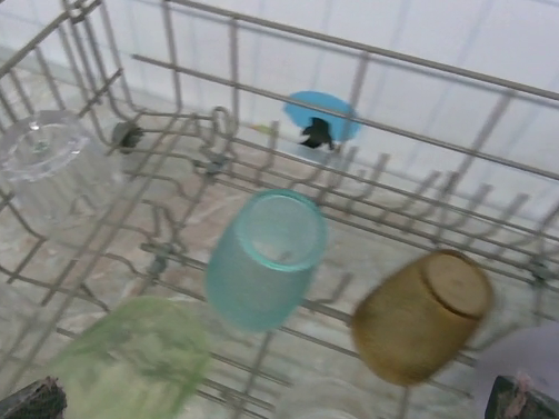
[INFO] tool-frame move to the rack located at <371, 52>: Right 9 centimetres / up 6 centimetres / forward 35 centimetres.
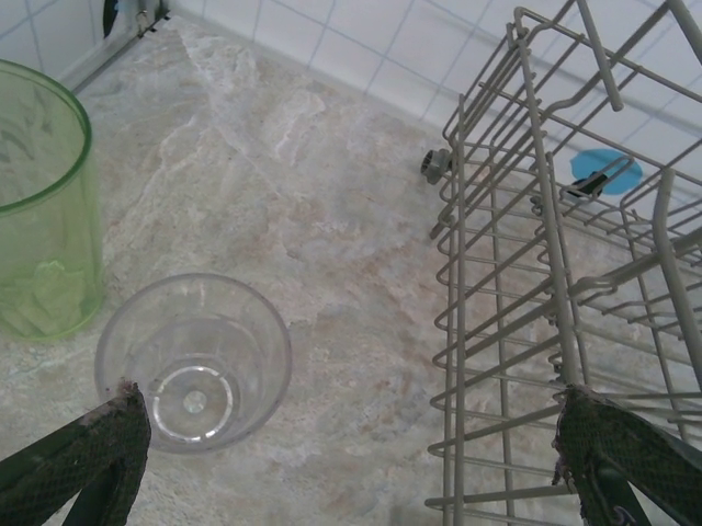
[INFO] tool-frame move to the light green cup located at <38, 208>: Left 11 centimetres / up 2 centimetres / forward 8 centimetres.
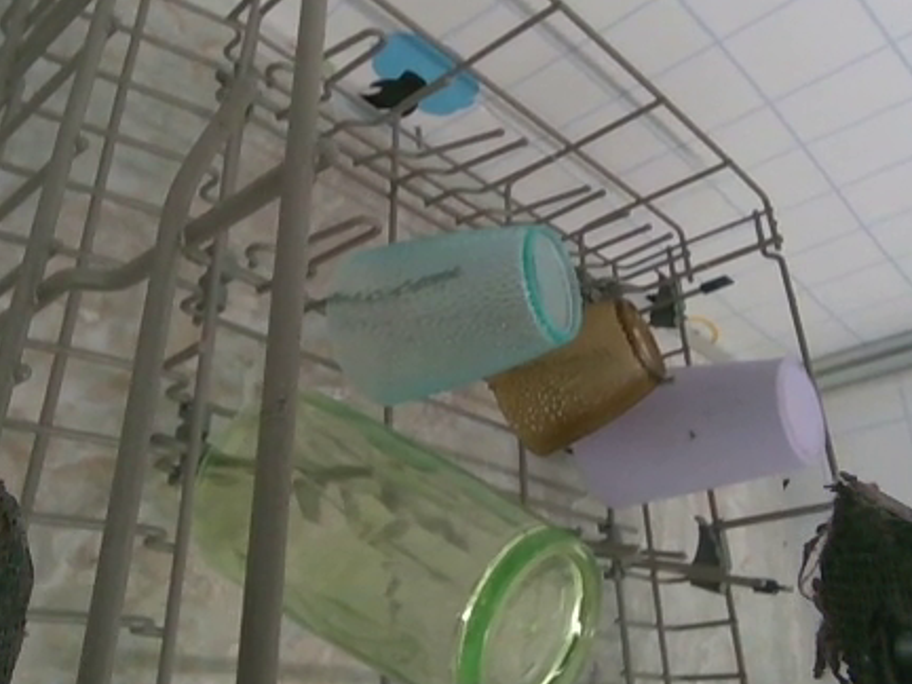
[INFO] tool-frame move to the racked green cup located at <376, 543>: Left 1 centimetre / down 13 centimetres / forward 12 centimetres.
